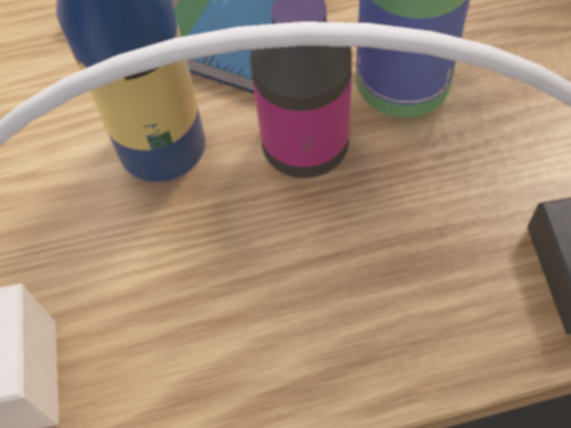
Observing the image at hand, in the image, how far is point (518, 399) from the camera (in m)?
0.450

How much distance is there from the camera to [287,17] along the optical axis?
1.372ft

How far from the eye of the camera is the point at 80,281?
494 mm

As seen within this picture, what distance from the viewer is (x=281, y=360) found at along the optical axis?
18.29 inches

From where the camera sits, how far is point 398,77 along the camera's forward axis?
501 mm

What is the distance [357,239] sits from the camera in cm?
49.8

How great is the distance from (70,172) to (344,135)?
18.5 cm

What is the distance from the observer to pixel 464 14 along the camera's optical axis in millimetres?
469

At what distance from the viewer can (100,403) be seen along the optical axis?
458mm

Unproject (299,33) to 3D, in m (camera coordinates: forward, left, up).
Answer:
(0.260, -0.004, 0.060)

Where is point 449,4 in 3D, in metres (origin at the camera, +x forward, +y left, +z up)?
(0.446, -0.094, 0.120)

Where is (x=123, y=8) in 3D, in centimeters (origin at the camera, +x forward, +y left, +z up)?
(39.1, 8.0, 10.2)

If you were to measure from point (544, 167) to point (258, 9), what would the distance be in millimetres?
230

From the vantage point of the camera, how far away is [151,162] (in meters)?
0.503
